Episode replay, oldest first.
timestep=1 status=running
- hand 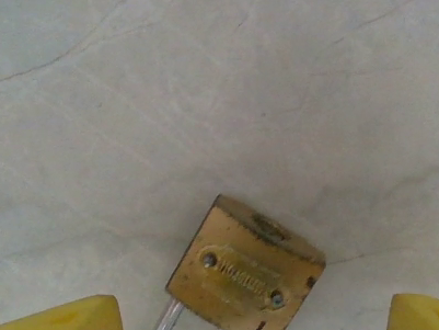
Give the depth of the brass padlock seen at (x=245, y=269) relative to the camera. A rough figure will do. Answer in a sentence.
It's 10 cm away.

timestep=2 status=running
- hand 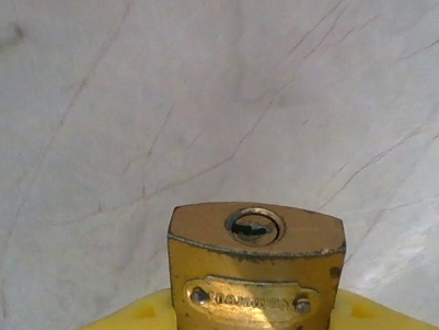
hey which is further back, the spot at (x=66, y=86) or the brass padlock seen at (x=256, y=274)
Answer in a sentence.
That would be the spot at (x=66, y=86).

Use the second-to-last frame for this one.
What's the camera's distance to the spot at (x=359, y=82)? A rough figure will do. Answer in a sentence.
The camera is 10 cm from the spot at (x=359, y=82).

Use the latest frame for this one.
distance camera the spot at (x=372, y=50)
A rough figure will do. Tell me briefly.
13 cm, roughly.

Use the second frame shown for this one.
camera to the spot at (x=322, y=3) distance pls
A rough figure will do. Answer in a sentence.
Its depth is about 13 cm.

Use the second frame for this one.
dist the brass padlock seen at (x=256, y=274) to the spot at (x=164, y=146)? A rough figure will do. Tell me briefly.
Somewhere around 7 cm.

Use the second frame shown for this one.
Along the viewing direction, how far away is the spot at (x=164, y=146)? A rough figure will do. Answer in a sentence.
Its depth is about 14 cm.

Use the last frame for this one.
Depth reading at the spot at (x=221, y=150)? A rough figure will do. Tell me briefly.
13 cm from the camera.

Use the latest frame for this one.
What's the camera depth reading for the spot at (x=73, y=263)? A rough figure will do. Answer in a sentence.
Its depth is about 14 cm.

